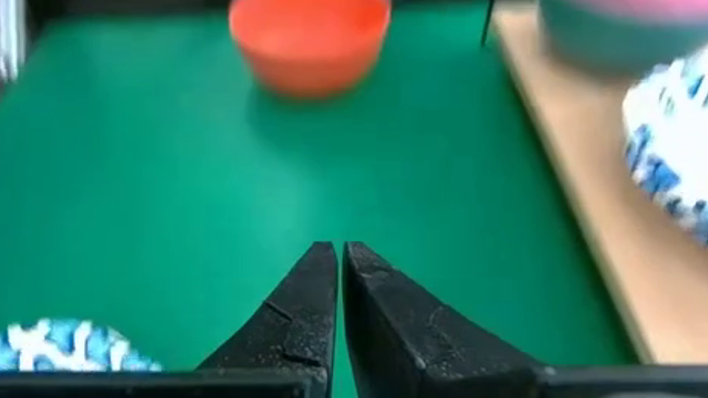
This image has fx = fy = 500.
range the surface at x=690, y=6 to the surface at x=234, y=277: 0.35 metres
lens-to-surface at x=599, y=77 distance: 0.43 metres
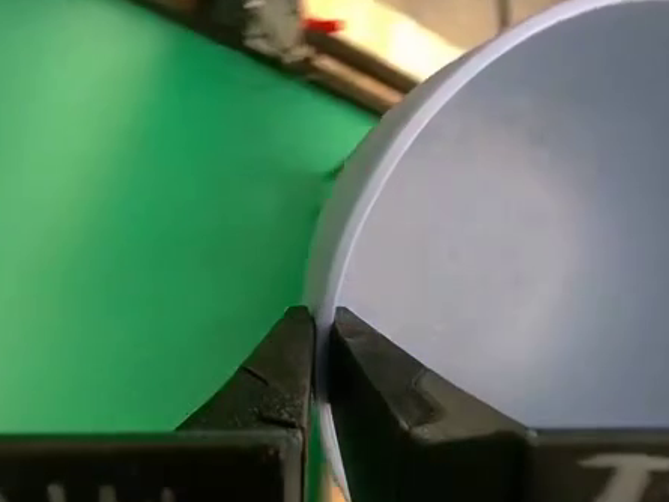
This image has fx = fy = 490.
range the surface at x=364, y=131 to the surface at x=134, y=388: 0.34 metres
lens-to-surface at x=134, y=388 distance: 0.32 metres
